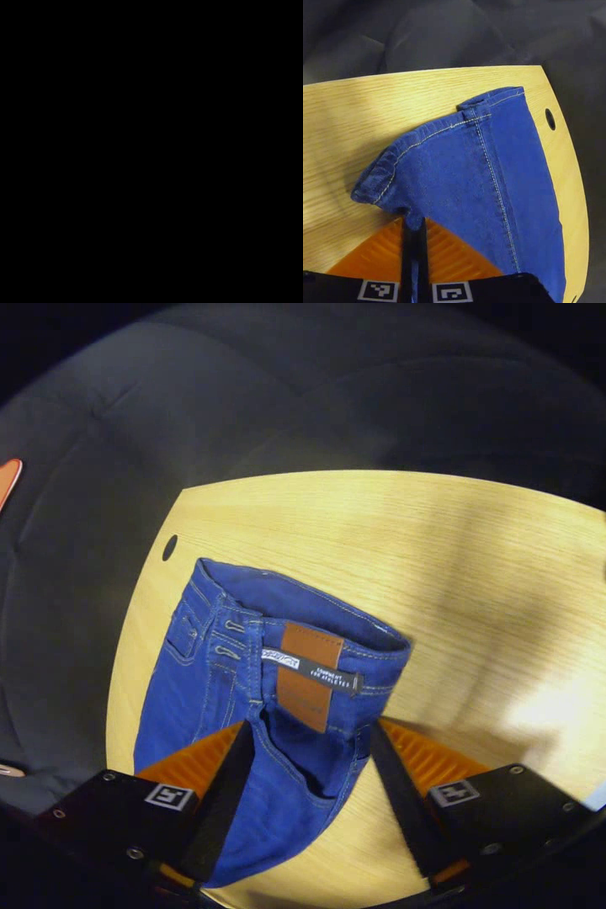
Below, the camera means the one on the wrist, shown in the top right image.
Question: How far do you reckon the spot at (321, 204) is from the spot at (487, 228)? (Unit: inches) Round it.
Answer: approximately 7 inches

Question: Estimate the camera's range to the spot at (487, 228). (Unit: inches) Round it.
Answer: approximately 10 inches

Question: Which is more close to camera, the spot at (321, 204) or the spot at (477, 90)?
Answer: the spot at (321, 204)

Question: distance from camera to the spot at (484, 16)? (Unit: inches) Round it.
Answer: approximately 22 inches

